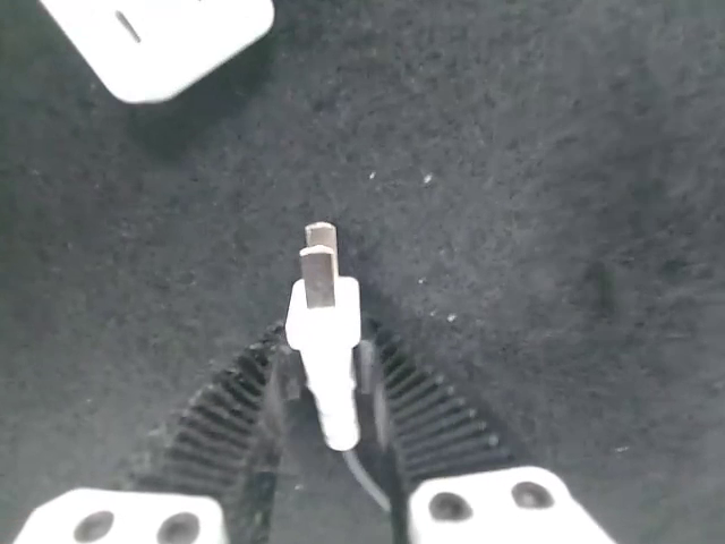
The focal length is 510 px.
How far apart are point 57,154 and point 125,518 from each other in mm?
74

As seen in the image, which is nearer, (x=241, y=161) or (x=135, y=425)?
(x=241, y=161)

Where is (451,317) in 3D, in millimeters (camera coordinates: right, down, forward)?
(23, 13, 123)

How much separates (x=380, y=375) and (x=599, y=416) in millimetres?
68

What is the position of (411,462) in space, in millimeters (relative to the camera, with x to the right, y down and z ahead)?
(9, 32, 83)

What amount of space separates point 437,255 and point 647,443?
0.08 m

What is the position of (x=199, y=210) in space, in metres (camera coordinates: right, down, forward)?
(-0.034, -0.012, 0.111)

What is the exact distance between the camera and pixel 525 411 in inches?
5.24

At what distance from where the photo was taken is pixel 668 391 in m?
0.13

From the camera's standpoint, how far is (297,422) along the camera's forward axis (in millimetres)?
131

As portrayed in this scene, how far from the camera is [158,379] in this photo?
125 millimetres

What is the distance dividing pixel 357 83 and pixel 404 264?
40mm

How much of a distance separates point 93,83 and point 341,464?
0.11 m

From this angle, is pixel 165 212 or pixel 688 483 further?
pixel 688 483

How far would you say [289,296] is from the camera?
0.389 ft

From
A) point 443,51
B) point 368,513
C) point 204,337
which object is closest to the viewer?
point 443,51

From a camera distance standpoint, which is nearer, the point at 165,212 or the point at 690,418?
the point at 165,212

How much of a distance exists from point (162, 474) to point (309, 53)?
79mm

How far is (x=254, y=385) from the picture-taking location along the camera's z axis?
0.10 m

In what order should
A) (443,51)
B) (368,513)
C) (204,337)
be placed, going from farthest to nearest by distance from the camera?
(368,513)
(204,337)
(443,51)

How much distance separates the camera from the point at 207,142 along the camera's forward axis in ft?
0.35

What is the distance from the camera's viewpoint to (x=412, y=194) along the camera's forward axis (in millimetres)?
111

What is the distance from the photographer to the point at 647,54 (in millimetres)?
103
